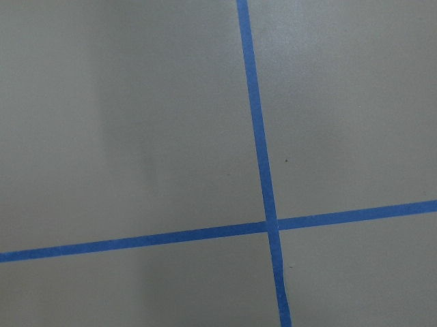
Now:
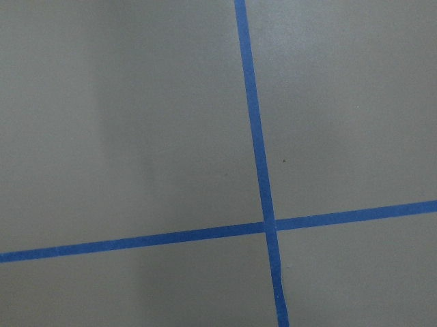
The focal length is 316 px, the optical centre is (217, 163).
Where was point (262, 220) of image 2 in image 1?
[264, 219]
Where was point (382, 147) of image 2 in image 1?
[384, 147]
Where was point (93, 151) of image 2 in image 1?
[95, 151]
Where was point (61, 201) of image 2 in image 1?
[64, 201]
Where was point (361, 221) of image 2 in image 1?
[363, 221]
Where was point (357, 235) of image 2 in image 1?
[359, 234]
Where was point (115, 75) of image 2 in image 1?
[118, 75]
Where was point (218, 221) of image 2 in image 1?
[221, 221]
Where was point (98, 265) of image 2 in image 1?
[101, 264]
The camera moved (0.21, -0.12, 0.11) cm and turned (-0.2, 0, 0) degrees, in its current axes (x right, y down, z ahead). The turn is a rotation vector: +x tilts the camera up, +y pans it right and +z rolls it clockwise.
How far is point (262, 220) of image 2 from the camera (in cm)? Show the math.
In image 1: (264, 219)
Lens distortion: small
Without the rotation = (264, 219) rotated by (0.2, 0, 0) degrees = (264, 218)
Shift in x = 264 - 262 = 2 px, too small to triangulate
Depth by eye ≈ 29.2 cm
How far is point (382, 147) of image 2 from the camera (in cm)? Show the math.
In image 1: (384, 147)
Lens distortion: small
Without the rotation = (384, 147) rotated by (0.2, 0, 0) degrees = (384, 146)
Shift in x = 384 - 382 = 2 px, too small to triangulate
Depth by eye ≈ 28.2 cm
